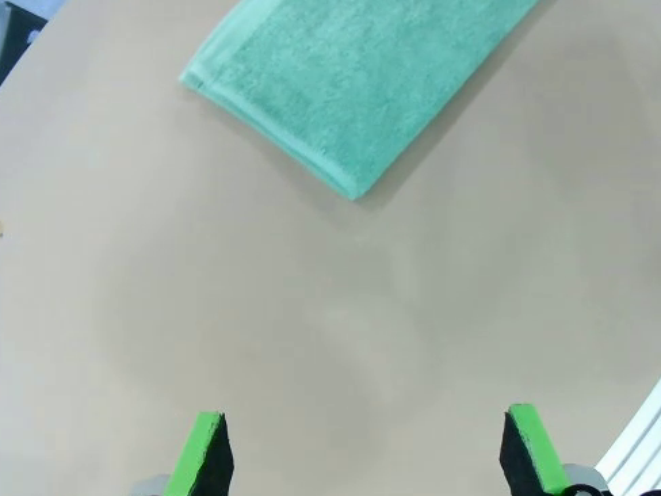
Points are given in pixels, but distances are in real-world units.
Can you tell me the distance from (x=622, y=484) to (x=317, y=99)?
1.580 ft

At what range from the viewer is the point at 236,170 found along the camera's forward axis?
1.123ft

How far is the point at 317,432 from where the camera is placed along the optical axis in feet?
1.050

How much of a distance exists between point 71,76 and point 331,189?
0.251m

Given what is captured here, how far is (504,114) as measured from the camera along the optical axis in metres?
0.329

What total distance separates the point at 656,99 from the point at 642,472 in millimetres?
382

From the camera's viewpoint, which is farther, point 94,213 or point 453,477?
point 94,213

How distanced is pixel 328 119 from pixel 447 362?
0.603 feet

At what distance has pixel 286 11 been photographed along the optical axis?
13.82 inches

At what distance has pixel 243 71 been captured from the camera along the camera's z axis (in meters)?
0.342

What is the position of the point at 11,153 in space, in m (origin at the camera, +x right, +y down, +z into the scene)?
(-0.281, -0.087, 0.365)

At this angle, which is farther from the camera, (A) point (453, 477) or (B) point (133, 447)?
(B) point (133, 447)

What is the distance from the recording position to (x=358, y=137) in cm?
32.9

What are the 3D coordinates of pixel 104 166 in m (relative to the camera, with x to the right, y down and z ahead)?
(-0.176, -0.065, 0.353)

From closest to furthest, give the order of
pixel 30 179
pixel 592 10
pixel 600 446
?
pixel 600 446, pixel 592 10, pixel 30 179

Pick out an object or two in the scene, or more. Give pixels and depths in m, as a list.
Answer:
- green towel (370, 53): 0.332 m

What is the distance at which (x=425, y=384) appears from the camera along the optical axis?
1.038ft

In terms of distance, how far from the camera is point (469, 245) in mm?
322
